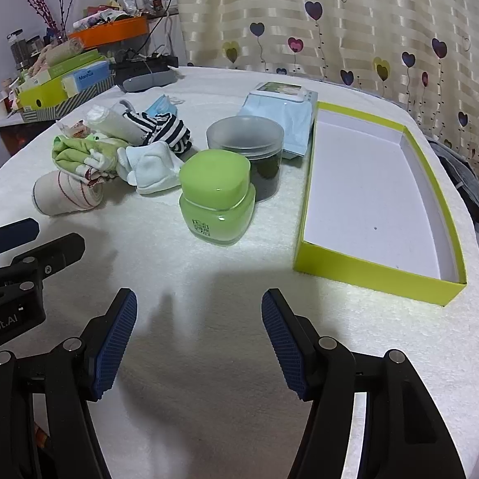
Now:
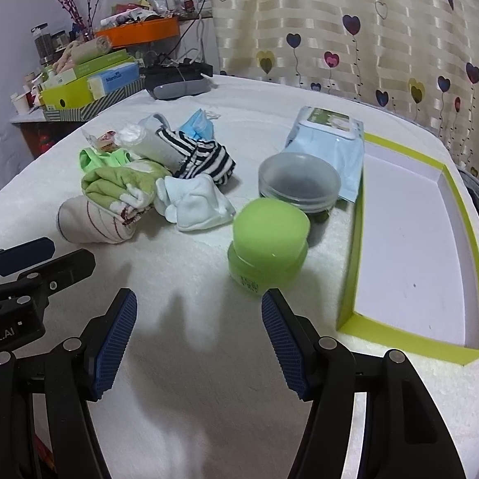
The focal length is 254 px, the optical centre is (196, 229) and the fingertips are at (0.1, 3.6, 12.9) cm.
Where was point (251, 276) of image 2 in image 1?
[202, 217]
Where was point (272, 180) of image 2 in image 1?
[218, 136]
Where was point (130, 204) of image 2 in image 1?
[93, 166]
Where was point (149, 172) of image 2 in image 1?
[112, 143]
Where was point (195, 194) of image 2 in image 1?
[150, 154]
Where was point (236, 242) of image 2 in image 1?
[183, 186]
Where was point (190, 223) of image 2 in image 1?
[148, 182]
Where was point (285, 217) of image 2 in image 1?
[228, 161]
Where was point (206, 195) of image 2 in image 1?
[160, 156]
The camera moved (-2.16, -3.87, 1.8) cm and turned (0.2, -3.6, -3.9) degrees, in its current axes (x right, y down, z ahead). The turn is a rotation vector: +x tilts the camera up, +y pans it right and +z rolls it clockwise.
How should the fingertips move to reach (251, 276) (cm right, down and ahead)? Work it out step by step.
In image 1: (202, 217)
Lens distortion: small
Without the rotation = (202, 217) rotated by (-0.2, 3.6, 3.9) degrees = (219, 219)
Disparity in y = 219 - 276 = -57 px
Pixels from centre = 219 - 229 = -10 px
Depth = (focal length * move down - pixels from centre * move ahead) / disparity = (254 * (-3.87) - (-10) * 1.8) / (-57) = (-982.98 - (-18)) / (-57) = -964.98 / (-57) = 16.9 cm
Right of the camera: about 3.8 cm
Down from the camera: about 3.2 cm
Offset = (right, down, depth) - fingertips = (3.8, 3.2, 16.9) - (0.1, 3.6, 12.9) = (3.7, -0.4, 4.0) cm
Between the fingers? no
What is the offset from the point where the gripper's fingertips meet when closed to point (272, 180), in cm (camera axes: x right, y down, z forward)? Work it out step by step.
In image 1: (218, 136)
Lens distortion: too large to triangulate
Estimated depth: about 19.0 cm
Right of the camera: about 5.9 cm
Down from the camera: about -3.9 cm
Offset = (right, down, depth) - fingertips = (5.9, -3.9, 19.0) - (0.1, 3.6, 12.9) = (5.8, -7.5, 6.1) cm
Between the fingers? no
